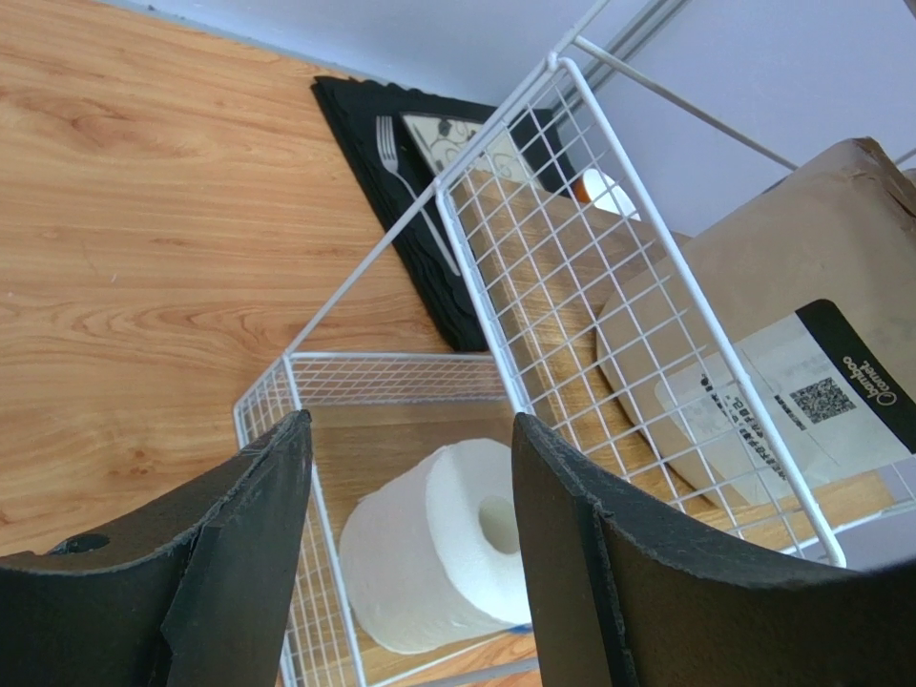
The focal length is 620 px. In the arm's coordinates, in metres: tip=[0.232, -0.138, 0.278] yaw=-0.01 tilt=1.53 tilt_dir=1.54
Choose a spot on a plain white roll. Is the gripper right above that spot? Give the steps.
Plain white roll: pixel (428, 547)
Going straight down, the gripper lands at: (125, 637)
Gap right in the image ≈ 0.124 m
Gap up in the image ≈ 0.045 m
Image right, in the arm's axes = (cos(yaw), sin(yaw)) = (cos(-0.01), sin(-0.01)) = (1.000, -0.010)
Image up, in the arm's axes = (-sin(yaw), cos(yaw)) = (0.010, 1.000)
Move = gap right · image right + gap up · image up = 0.124 · (1.000, -0.010) + 0.045 · (0.010, 1.000) = (0.124, 0.044) m
Target = tip + move = (0.232, -0.138) + (0.124, 0.044) = (0.356, -0.094) m
Distance to move = √(0.124² + 0.044²) = 0.132 m
Lined up (within 0.02 m)? 0.132 ≥ 0.02, so no
